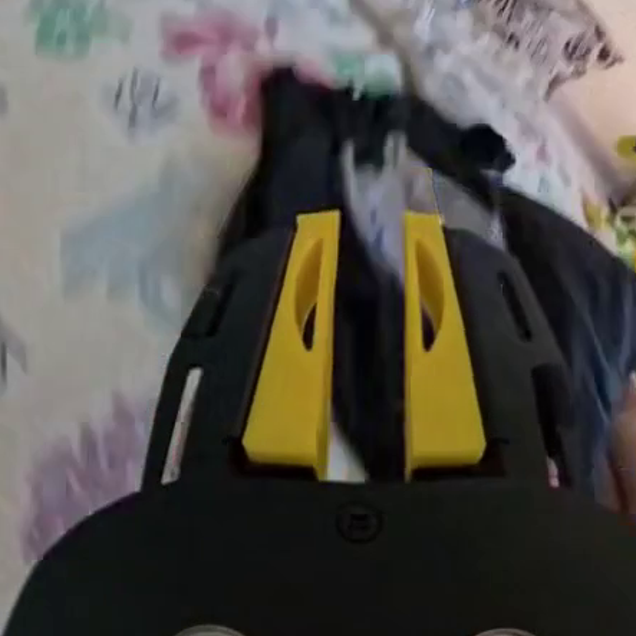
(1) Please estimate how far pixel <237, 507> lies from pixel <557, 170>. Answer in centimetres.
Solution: Approximately 121 cm.
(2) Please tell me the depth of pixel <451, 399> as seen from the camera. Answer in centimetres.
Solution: Approximately 7 cm.
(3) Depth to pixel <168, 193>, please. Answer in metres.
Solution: Approximately 0.30 m.
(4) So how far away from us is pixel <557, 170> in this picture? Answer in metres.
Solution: Approximately 0.95 m.
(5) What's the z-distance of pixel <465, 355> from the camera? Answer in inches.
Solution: Approximately 3 in.
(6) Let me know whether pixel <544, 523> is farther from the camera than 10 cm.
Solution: No.
